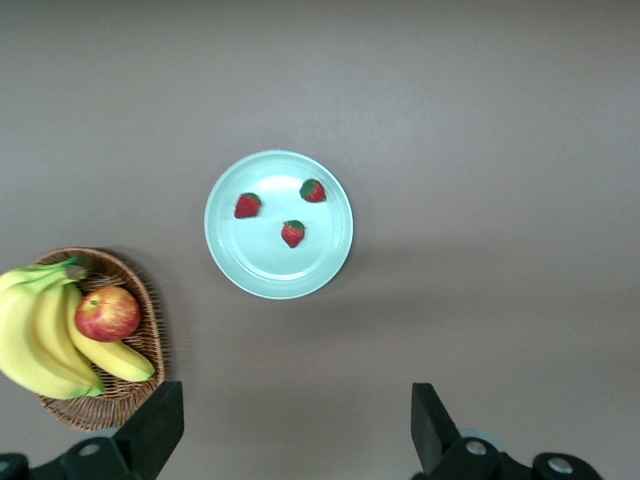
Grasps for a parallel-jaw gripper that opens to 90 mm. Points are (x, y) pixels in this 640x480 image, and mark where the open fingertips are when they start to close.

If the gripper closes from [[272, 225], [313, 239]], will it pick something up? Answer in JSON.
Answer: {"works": true}

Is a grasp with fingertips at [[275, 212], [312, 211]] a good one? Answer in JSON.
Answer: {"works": false, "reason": "misses"}

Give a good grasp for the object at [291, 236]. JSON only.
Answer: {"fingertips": [[275, 234], [312, 234]]}

